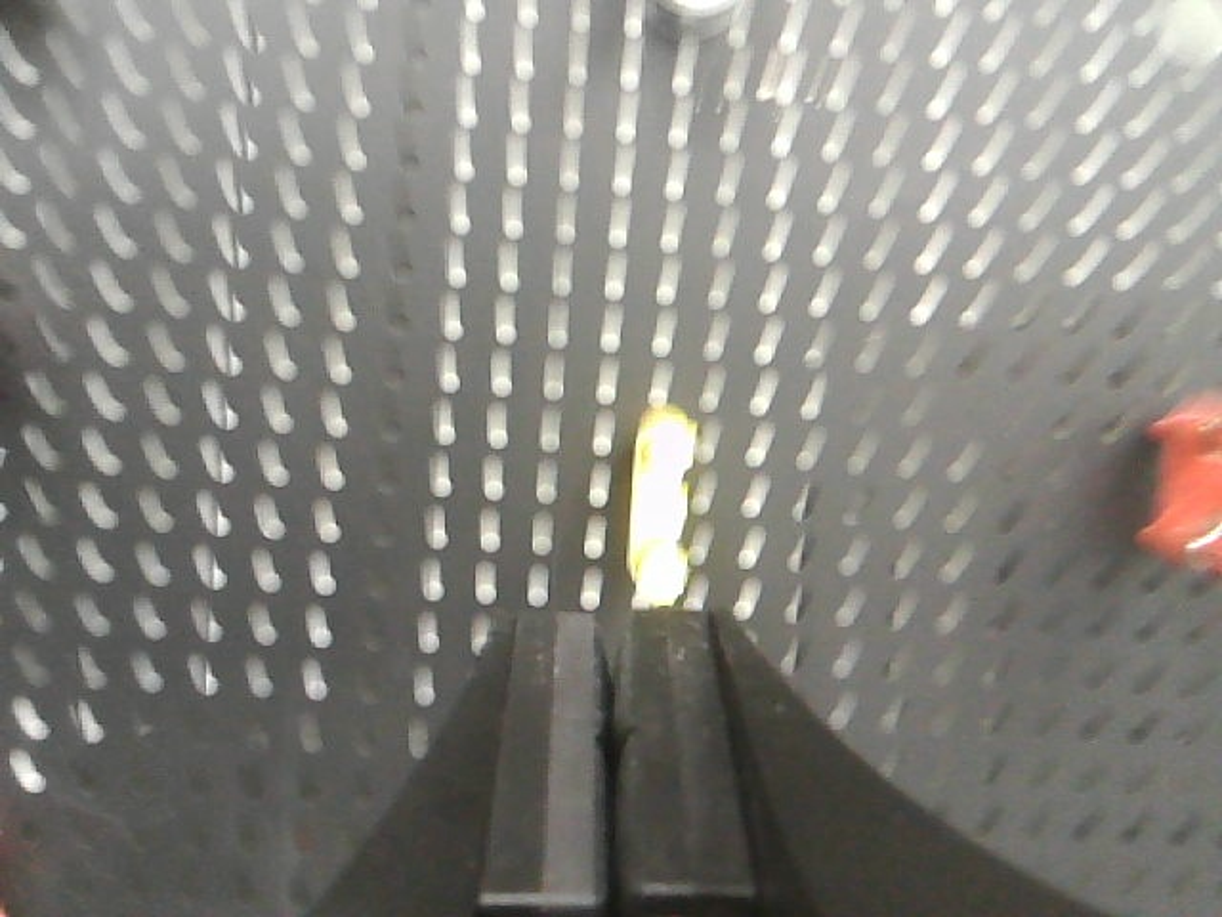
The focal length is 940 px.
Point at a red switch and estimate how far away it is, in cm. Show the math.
Position in the image: (1186, 530)
Edge pixels: (1179, 405), (1179, 562)
Apparent size = 562 − 405 = 157 px
Physical size ≈ 4.8 cm
Depth = focal length × physical size ÷ apparent size = 940 × 4.8 ÷ 157 = 28.7 cm
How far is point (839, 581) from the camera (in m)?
0.29
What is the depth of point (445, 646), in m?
0.28
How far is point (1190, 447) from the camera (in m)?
0.28
